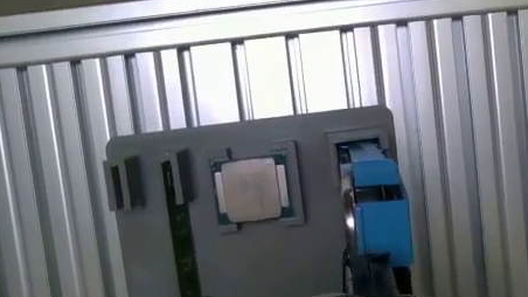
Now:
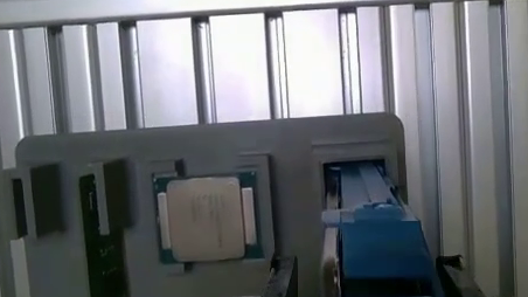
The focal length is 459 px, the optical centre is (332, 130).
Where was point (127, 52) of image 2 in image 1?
[184, 69]
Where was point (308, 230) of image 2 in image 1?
[326, 195]
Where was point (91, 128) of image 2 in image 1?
[160, 127]
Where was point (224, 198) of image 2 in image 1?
[264, 173]
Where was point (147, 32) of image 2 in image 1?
[198, 54]
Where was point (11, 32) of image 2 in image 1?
[97, 60]
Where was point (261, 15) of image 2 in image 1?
[282, 37]
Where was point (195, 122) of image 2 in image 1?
[237, 119]
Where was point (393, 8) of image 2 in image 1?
[380, 27]
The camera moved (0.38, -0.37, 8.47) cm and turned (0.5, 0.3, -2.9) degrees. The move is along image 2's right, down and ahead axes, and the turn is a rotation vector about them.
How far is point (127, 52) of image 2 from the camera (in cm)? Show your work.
Match in image 1: (184, 69)
Lens distortion: small
Corrected for the turn = (184, 69) rotated by (-0.5, -0.3, 2.9) degrees = (185, 66)
Disparity in x = 185 - 127 = 58 px
Pixels from centre = 185 - 332 = -147 px
Depth = (focal length × move right - pixels from centre × move ahead) / disparity = (459 × 0.38 - (-147) × 8.47) / 58 = (174.42 - (-1245.09)) / 58 = 1419.51 / 58 = 24.5 cm
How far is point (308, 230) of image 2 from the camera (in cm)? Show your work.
Match in image 1: (326, 195)
Lens distortion: small
Corrected for the turn = (326, 195) rotated by (-0.5, -0.3, 2.9) degrees = (320, 199)
Disparity in y = 199 - 230 = -31 px
Pixels from centre = 199 - 130 = 69 px
Depth = (focal length × move down - pixels from centre × move ahead) / disparity = (459 × (-0.37) - 69 × 8.47) / (-31) = (-169.83 - 584.43) / (-31) = -754.26 / (-31) = 24.3 cm
